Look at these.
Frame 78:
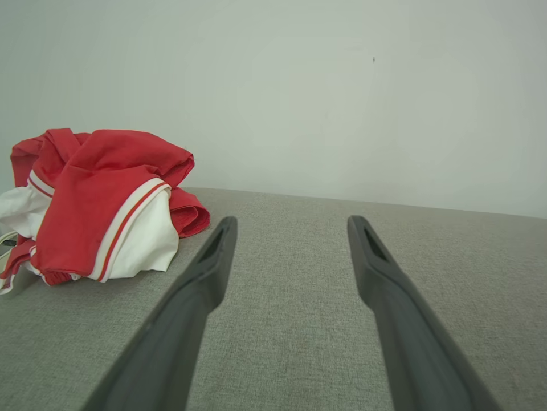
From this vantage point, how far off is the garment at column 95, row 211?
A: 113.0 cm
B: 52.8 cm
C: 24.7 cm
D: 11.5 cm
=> C
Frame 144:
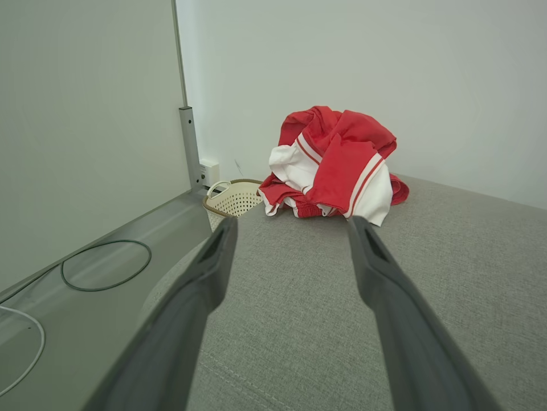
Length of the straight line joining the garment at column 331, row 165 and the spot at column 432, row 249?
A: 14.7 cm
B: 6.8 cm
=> A
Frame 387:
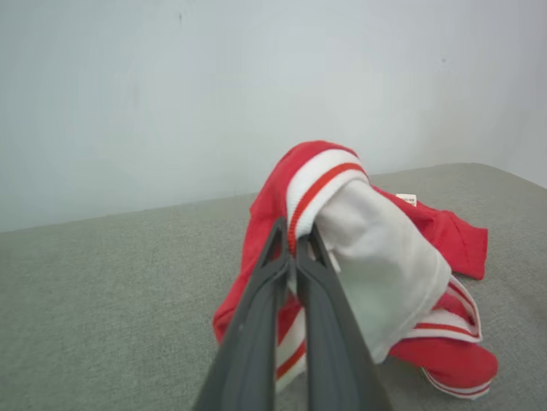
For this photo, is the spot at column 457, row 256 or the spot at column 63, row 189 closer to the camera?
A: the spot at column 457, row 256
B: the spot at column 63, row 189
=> A
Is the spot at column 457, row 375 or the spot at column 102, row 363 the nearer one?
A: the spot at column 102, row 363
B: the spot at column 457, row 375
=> B
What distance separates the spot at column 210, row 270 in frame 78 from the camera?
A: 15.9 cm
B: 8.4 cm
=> B
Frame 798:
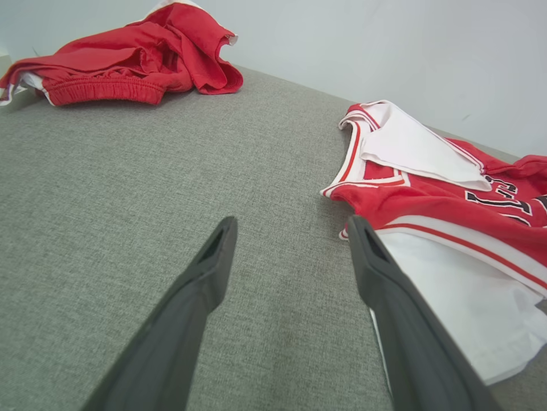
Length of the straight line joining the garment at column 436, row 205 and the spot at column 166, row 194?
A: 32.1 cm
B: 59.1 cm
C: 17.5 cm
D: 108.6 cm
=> C
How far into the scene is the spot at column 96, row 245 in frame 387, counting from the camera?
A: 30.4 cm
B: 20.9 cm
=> A
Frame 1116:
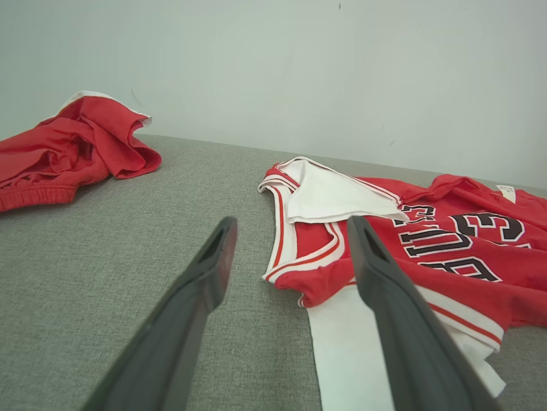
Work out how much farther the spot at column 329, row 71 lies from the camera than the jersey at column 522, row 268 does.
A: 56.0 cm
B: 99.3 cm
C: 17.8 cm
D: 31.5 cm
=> D
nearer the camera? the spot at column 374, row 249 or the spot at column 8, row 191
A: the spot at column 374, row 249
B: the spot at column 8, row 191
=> A
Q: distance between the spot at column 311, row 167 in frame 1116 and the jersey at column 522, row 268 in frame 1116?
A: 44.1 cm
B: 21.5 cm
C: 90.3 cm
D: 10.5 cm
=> B
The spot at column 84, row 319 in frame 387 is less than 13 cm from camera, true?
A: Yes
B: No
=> B
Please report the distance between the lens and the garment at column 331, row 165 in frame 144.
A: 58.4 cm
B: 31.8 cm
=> B
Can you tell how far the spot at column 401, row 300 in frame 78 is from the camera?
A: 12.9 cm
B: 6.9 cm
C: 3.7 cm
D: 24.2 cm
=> B
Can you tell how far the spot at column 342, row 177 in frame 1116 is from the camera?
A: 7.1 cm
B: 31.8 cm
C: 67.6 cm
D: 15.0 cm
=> B
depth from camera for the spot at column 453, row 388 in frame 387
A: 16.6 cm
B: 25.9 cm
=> A
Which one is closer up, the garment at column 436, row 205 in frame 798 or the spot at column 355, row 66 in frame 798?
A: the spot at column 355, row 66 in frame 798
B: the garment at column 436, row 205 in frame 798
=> B
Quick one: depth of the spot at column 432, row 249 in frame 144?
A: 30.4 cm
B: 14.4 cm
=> A
